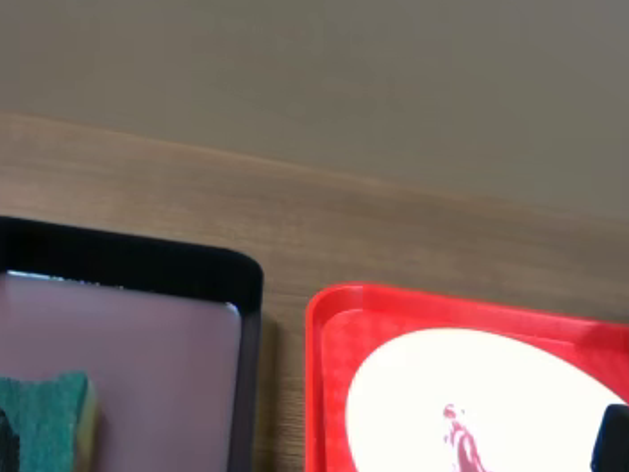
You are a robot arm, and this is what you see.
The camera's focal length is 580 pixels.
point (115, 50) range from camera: 55.4 cm
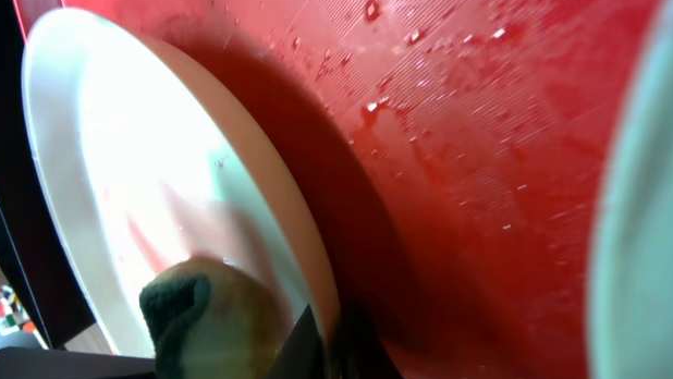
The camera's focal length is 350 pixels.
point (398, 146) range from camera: 7.3 cm
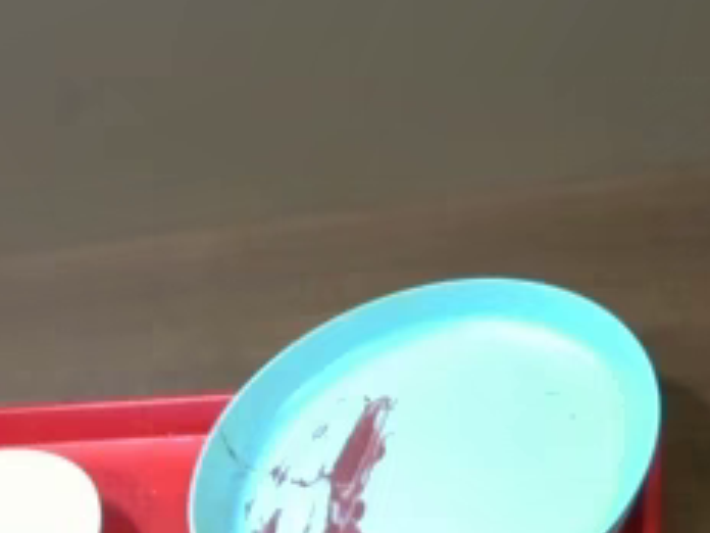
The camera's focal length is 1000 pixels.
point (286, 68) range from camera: 64.0 cm
